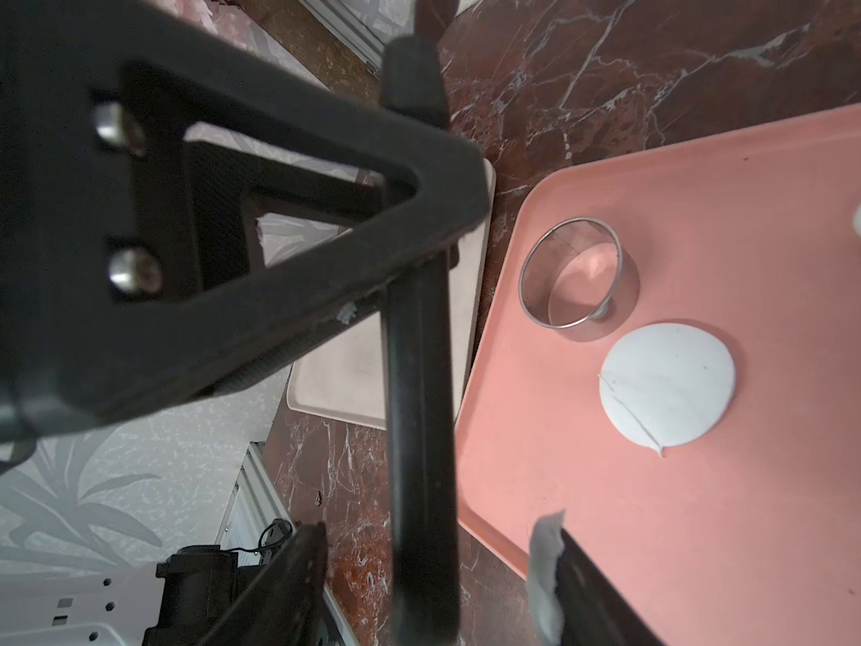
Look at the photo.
**Question:** Scanning sideways across the image, starting from which edge, left or right, would the thin round white dumpling wrapper turn up sooner?
**Answer:** right

**Question:** Which side of the handle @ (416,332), right or left in the camera view, faces away from the thin round white dumpling wrapper?
**Answer:** left

**Question:** Suppose the thin round white dumpling wrapper and the handle were shifted, keeping their distances from the camera, so it looked straight through both. Which would be at the back, the handle or the thin round white dumpling wrapper?
**Answer:** the thin round white dumpling wrapper

